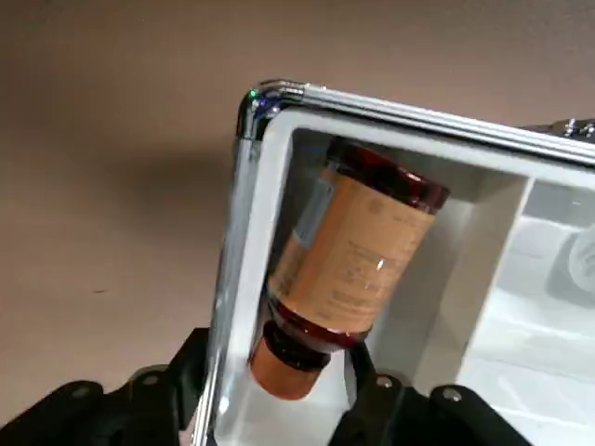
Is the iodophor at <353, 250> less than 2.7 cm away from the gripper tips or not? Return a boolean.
false

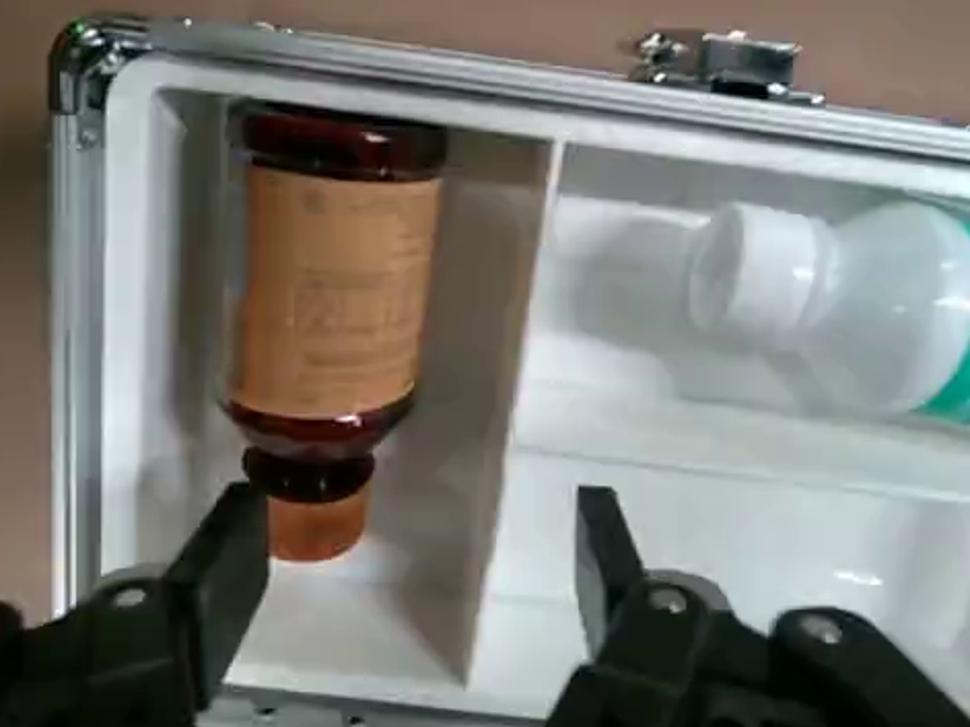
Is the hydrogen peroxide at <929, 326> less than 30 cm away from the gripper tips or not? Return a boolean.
true

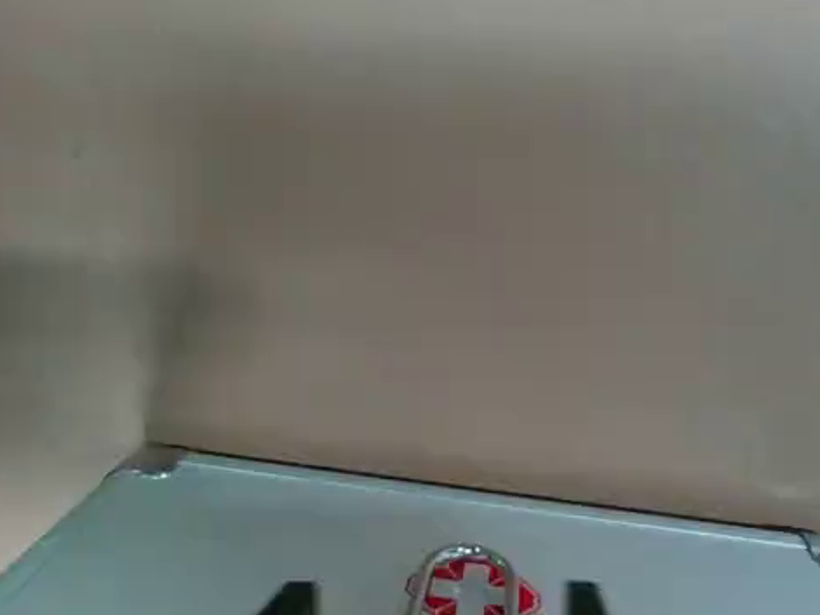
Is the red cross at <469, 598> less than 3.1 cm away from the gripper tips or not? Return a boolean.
true

